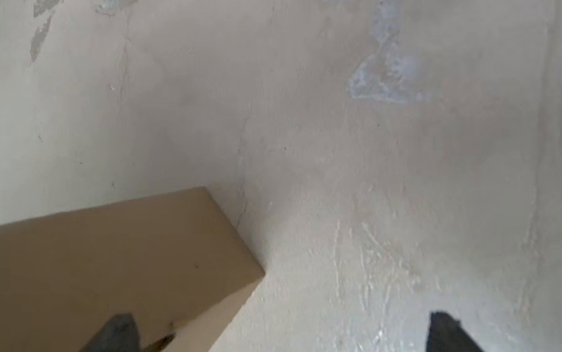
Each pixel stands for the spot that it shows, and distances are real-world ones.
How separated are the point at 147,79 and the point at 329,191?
0.401 ft

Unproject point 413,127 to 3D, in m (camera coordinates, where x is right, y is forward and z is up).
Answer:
(0.051, 0.157, 0.018)

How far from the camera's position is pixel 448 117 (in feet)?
0.494

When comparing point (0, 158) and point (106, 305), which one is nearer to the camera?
point (106, 305)

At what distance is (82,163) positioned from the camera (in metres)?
0.261

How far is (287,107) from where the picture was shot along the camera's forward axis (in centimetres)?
18.4

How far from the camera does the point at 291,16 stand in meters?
0.179

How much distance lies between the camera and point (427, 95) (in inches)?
6.04

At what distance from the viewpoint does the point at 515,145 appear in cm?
14.1

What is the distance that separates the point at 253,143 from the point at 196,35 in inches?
2.47

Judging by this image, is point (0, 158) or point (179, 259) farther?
point (0, 158)

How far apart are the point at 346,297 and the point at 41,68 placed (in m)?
0.246

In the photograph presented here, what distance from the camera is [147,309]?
14.0cm

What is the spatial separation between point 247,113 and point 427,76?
8.3 cm

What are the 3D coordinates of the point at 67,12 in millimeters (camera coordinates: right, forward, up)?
(-143, 262, 101)

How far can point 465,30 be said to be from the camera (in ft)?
0.473

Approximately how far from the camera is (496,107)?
0.467 feet

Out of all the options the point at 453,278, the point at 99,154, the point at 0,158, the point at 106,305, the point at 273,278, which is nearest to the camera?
the point at 106,305

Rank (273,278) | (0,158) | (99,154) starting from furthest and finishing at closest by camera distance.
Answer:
(0,158)
(99,154)
(273,278)

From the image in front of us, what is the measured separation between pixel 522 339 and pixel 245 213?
11.6cm

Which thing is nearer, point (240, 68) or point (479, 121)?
point (479, 121)

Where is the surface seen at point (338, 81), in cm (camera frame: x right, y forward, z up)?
(2.4, 17.0, 3.8)

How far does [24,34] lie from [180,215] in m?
0.209
